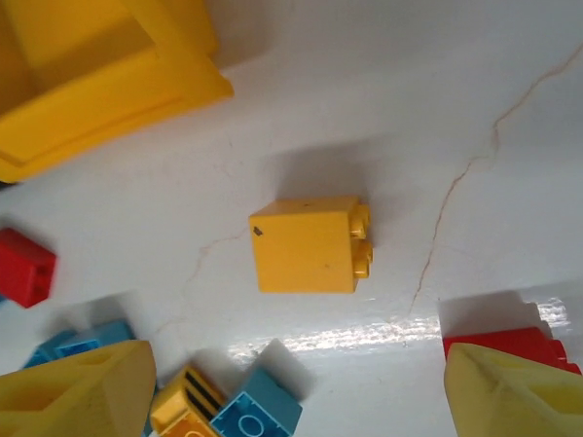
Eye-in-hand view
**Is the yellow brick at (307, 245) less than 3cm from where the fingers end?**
Nope

